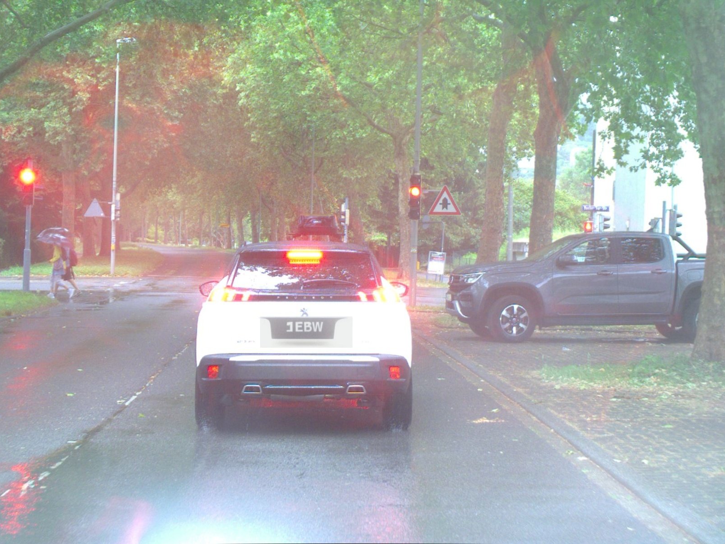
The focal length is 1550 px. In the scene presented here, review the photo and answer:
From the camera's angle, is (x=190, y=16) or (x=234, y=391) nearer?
(x=234, y=391)

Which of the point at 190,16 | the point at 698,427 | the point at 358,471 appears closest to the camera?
the point at 358,471

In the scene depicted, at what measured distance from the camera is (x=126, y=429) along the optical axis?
1210 cm

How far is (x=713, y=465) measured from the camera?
1101 cm

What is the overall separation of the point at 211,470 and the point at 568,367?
28.8 ft

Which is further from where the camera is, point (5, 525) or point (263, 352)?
point (263, 352)

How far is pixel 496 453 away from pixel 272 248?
2403 millimetres

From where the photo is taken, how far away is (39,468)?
10520 millimetres

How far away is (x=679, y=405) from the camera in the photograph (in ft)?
48.8

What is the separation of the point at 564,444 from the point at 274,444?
2.26 meters

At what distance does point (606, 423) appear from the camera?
13517 millimetres

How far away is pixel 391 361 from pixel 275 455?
1142 mm

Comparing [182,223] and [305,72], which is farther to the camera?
[305,72]

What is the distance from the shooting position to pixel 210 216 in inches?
471

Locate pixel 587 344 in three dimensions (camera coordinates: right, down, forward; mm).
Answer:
(3644, 1168, 25258)

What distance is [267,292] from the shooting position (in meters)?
12.0

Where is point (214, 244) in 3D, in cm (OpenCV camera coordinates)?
(-114, -21, 1198)

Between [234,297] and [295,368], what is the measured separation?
777 millimetres

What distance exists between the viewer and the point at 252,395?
1205 centimetres

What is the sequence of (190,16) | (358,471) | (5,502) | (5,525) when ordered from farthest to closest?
(190,16), (358,471), (5,502), (5,525)

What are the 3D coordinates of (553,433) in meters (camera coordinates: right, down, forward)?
(1.58, 1.32, 12.82)

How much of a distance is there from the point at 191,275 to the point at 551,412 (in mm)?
4006

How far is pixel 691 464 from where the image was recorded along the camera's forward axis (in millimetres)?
11134
